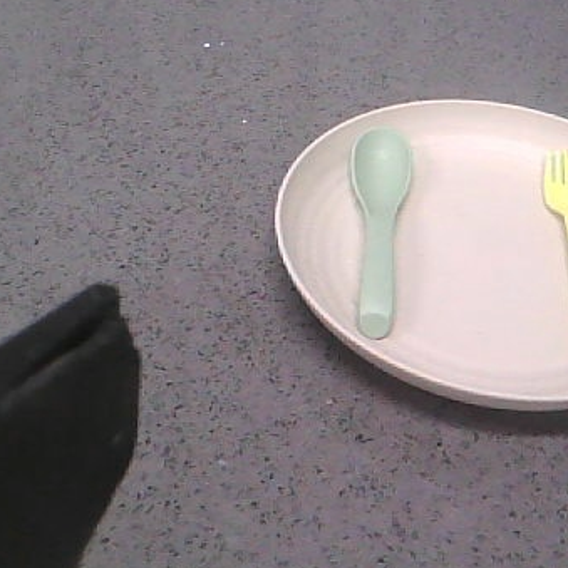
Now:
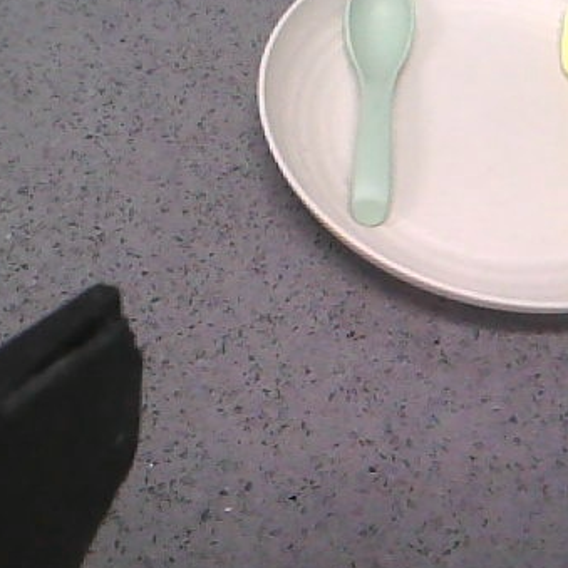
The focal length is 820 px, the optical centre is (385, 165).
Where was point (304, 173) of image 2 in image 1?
[315, 292]
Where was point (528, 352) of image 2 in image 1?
[525, 453]
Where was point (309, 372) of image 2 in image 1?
[320, 471]
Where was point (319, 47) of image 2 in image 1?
[328, 188]
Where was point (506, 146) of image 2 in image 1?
[498, 271]
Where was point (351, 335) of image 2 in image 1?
[359, 438]
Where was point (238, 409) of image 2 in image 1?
[254, 505]
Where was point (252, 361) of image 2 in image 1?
[267, 461]
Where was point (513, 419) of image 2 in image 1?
[513, 514]
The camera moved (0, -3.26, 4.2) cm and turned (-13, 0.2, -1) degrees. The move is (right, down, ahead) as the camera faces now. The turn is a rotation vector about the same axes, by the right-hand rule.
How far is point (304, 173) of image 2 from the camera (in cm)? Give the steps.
In image 1: (315, 292)
Lens distortion: small
Without the rotation = (315, 292) rotated by (13, -0.2, 1) degrees = (312, 104)
Disparity in y = 104 - 173 = -69 px
Pixels from centre = 104 - 165 = -61 px
Depth = (focal length · move down - pixels from centre · move ahead) / disparity = (820 · (-3.26) - (-61) · 4.2) / (-69) = (-2673.2 - (-256.2)) / (-69) = -2417 / (-69) = 35.0 cm
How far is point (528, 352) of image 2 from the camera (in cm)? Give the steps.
In image 1: (525, 453)
Lens distortion: small
Without the rotation = (525, 453) rotated by (13, -0.2, 1) degrees = (512, 258)
Disparity in y = 258 - 352 = -94 px
Pixels from centre = 258 - 165 = 93 px
Depth = (focal length · move down - pixels from centre · move ahead) / disparity = (820 · (-3.26) - 93 · 4.2) / (-94) = (-2673.2 - 390.6) / (-94) = -3063.8 / (-94) = 32.6 cm
